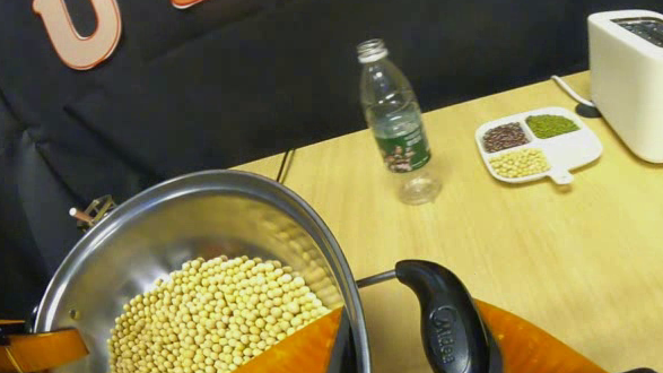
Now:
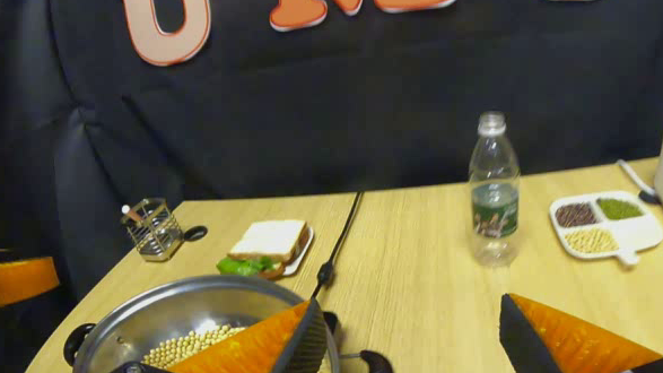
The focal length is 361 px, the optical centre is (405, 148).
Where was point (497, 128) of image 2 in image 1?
[377, 54]
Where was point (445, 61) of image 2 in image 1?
[347, 5]
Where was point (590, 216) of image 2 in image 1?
[519, 137]
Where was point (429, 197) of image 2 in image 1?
[356, 141]
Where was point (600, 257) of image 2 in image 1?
[530, 179]
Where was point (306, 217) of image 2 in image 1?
hidden
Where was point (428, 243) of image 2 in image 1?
[354, 189]
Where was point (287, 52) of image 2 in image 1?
[196, 27]
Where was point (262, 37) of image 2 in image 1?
[170, 19]
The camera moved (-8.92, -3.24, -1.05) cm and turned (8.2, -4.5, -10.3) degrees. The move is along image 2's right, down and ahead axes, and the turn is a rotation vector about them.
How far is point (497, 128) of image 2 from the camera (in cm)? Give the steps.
In image 1: (377, 54)
Lens distortion: too large to triangulate
Estimated depth ~ 41.1 cm
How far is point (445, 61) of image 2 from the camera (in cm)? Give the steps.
In image 1: (347, 5)
Lens distortion: too large to triangulate
Estimated depth ~ 68.7 cm
